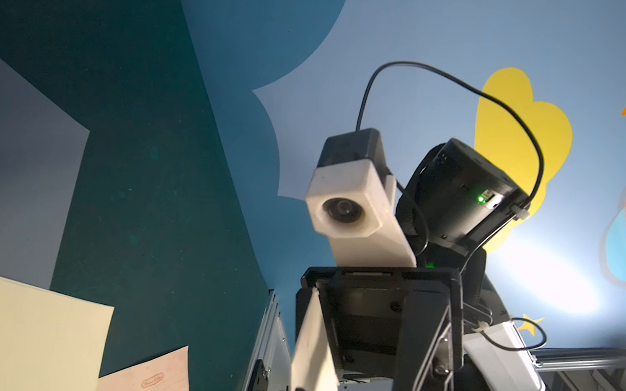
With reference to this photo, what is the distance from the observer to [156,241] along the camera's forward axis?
0.316 meters

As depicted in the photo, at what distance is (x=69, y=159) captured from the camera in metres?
0.229

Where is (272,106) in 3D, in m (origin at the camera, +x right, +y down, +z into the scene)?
(-0.086, -0.162, 0.586)

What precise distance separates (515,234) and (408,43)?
0.455m

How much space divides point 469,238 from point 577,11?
0.556 metres

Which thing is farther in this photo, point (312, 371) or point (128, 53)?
point (128, 53)

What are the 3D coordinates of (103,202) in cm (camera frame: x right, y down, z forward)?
(-20.1, 0.7, 25.3)

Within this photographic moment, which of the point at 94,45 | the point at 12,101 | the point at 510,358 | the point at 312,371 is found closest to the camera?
the point at 312,371

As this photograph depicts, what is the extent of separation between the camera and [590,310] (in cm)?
73.7

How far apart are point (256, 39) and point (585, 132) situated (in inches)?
25.53

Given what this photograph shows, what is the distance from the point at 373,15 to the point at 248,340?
2.001ft

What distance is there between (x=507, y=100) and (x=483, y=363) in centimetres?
46.2

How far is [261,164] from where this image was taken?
2.027ft

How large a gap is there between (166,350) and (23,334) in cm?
15.7

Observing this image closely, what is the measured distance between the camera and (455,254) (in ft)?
0.726

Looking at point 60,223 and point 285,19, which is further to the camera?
point 285,19

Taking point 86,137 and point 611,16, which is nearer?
point 86,137

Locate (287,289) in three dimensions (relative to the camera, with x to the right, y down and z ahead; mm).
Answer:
(-71, 236, 719)

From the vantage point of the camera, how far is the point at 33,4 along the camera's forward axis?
9.11 inches

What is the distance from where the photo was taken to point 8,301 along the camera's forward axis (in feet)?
0.528

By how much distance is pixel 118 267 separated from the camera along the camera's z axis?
0.254 meters

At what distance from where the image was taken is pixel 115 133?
0.287 metres

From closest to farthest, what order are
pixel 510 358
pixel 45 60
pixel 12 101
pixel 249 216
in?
1. pixel 12 101
2. pixel 45 60
3. pixel 510 358
4. pixel 249 216
